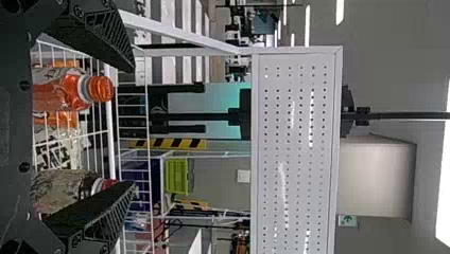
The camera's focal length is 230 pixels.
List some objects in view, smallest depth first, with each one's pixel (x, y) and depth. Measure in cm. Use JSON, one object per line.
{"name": "bottle with red cap", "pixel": [55, 89], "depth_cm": 30.2}
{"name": "bottle with red cap", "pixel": [51, 192], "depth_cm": 32.3}
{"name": "white perforated metal panel", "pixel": [296, 98], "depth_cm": 50.8}
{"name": "green plastic crate", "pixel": [177, 177], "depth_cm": 197.7}
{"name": "green exit sign", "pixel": [344, 220], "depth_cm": 301.1}

